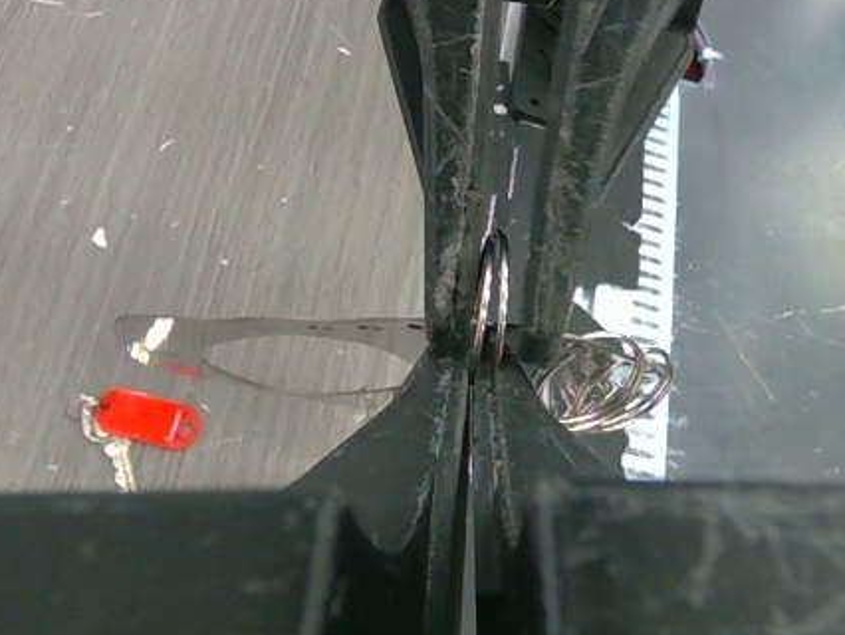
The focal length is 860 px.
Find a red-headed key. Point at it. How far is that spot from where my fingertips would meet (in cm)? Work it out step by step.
Where the fingertips would meet: pixel (465, 348), depth ≈ 14.9 cm
Red-headed key: pixel (137, 417), depth ≈ 40.3 cm
Ahead = object depth − fingertip depth = 40.3 − 14.9 = 25.4 cm
Right of the fingertips ≈ -15.9 cm
Down from the fingertips ≈ 6.3 cm
Total distance = √(ahead² + right² + down²) = √(25.4² + (-15.9)² + 6.3²) = 30.6 cm
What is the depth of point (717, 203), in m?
0.559
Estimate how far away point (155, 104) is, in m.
0.480
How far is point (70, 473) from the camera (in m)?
0.390
